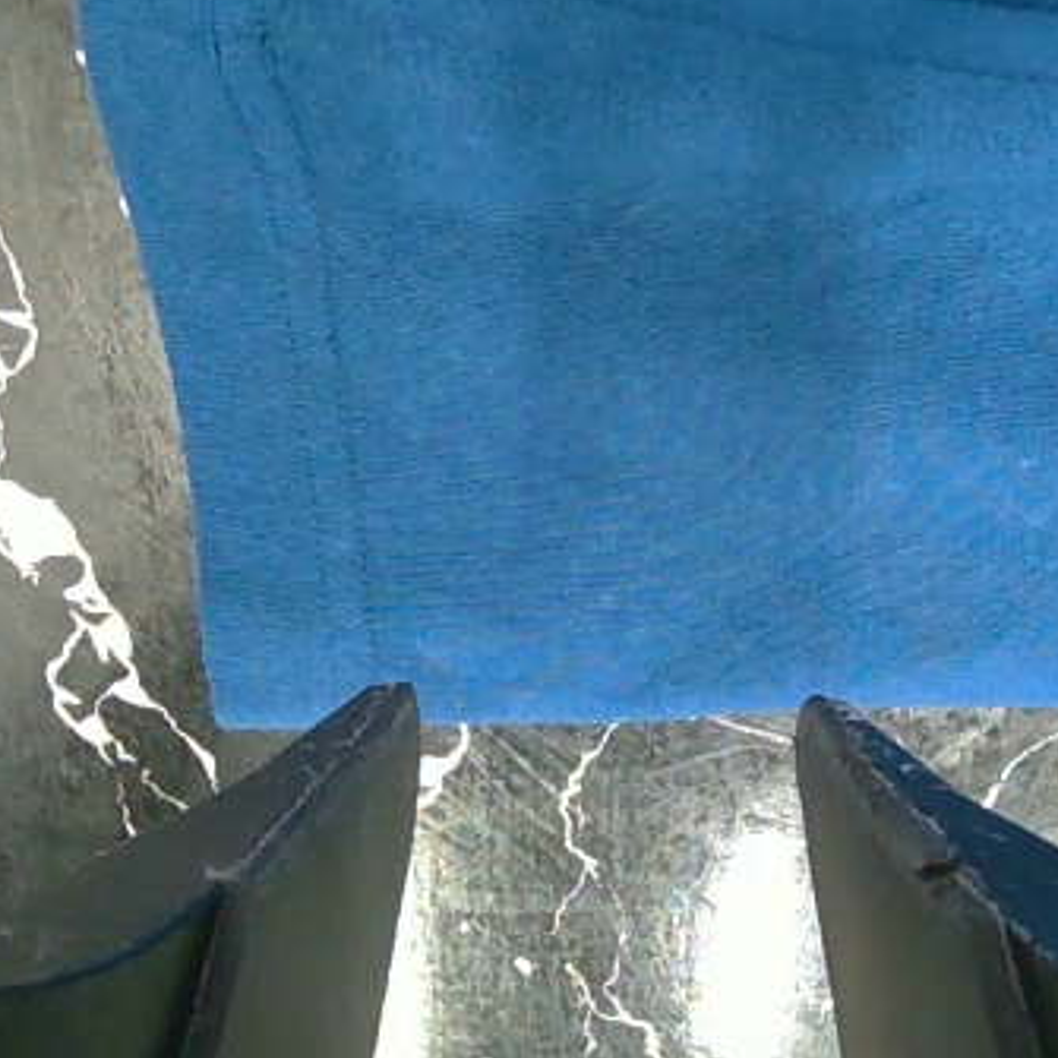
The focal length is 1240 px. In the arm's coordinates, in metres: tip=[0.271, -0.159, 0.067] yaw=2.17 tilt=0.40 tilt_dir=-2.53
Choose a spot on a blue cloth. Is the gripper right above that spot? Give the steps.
Blue cloth: at (756, 254)
Spot straight below the gripper: (613, 554)
Gap right in the image ~ 0.019 m
Gap up in the image ~ 0.046 m
Image right, in the arm's axes = (cos(yaw), sin(yaw)) = (cos(2.17), sin(2.17)) = (-0.564, 0.826)
Image up, in the arm's axes = (-sin(yaw), cos(yaw)) = (-0.826, -0.564)
Move = gap right * image right + gap up * image up = 0.019 * (-0.564, 0.826) + 0.046 * (-0.826, -0.564) = (-0.049, -0.010) m
New position = tip + move = (0.271, -0.159) + (-0.049, -0.010) = (0.222, -0.169) m
Distance to move = sqrt((-0.049)**2 + (-0.010)**2) = 0.050 m
Lined up (within 0.02 m)? 0.050 >= 0.02, so no
